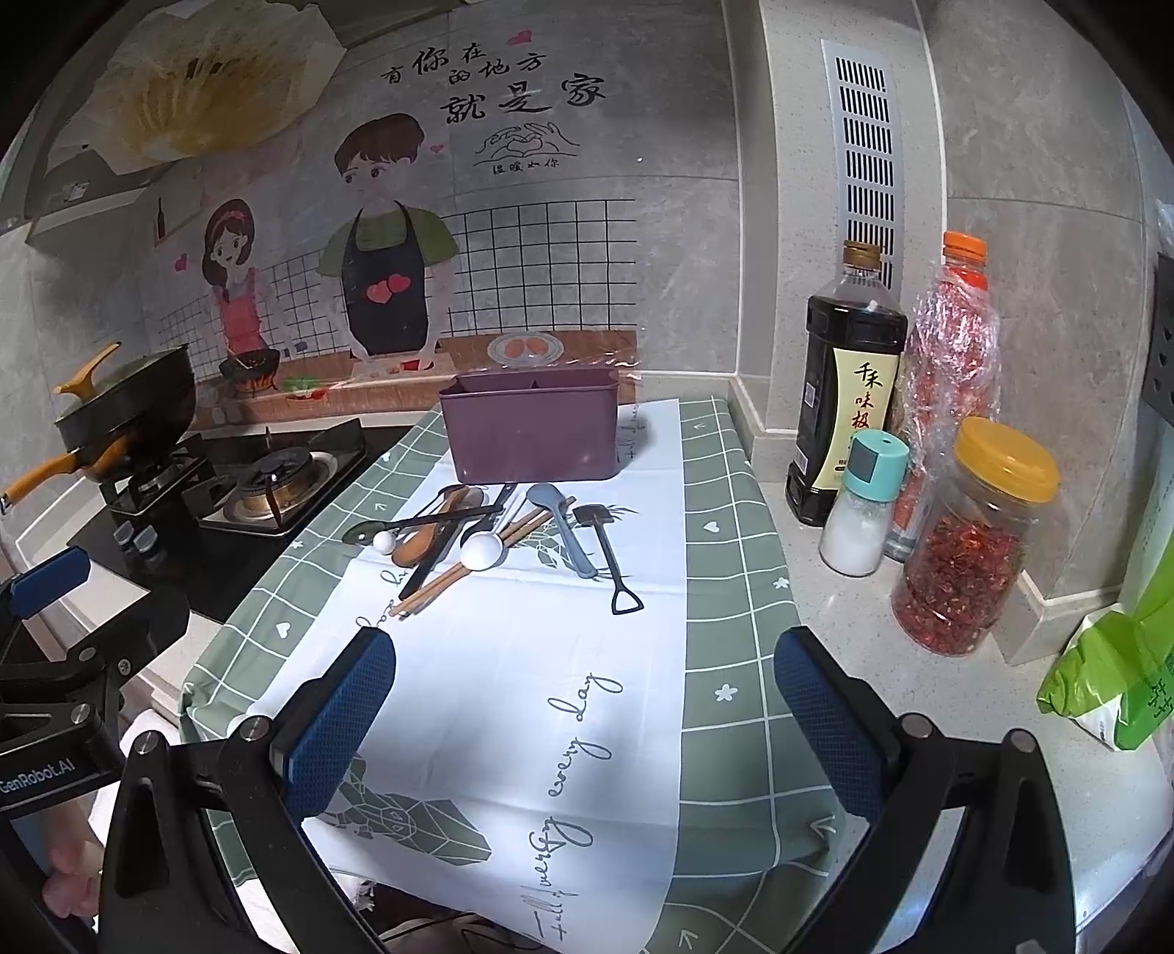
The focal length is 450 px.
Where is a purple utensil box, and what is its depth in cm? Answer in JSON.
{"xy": [540, 434], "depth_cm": 46.3}
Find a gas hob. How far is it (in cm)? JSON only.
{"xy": [221, 492], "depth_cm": 48.2}
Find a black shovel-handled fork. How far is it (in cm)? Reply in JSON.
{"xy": [610, 558], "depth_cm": 37.8}
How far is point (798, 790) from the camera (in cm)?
17.4
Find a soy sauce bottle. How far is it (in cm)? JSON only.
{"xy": [844, 397], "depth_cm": 32.8}
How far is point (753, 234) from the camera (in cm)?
46.0
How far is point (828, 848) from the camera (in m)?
0.144
